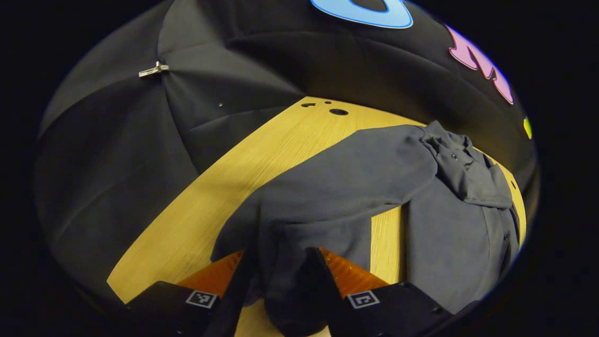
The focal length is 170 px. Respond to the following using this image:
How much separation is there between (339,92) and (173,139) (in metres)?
0.549

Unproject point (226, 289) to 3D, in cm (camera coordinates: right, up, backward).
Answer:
(-3.9, -7.6, -6.4)

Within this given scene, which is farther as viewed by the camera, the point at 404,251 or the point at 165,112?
the point at 165,112

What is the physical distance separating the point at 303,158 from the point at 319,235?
141mm

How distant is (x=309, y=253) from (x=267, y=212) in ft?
0.196

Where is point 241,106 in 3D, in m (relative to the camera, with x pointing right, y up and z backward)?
(-0.191, 0.242, -0.517)

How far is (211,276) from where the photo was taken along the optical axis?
0.074 m

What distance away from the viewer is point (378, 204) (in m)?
0.176

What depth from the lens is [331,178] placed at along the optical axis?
8.02 inches

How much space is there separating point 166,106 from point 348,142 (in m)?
0.493

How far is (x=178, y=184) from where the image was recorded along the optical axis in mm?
445

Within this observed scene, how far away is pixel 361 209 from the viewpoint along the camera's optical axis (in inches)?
6.62

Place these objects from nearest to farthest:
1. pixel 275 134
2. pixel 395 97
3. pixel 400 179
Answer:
pixel 400 179, pixel 275 134, pixel 395 97

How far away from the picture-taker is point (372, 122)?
404 mm

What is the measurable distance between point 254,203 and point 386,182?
16.9 cm

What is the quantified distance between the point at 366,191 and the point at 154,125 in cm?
53.4

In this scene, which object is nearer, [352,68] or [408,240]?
[408,240]

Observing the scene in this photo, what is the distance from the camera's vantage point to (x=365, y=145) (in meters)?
0.270

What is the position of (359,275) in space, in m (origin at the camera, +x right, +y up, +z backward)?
(0.042, -0.077, -0.084)

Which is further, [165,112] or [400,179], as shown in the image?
[165,112]

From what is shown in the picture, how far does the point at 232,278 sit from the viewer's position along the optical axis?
3.02 inches

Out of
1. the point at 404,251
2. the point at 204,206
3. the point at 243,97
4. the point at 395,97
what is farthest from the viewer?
the point at 243,97

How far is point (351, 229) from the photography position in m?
0.150
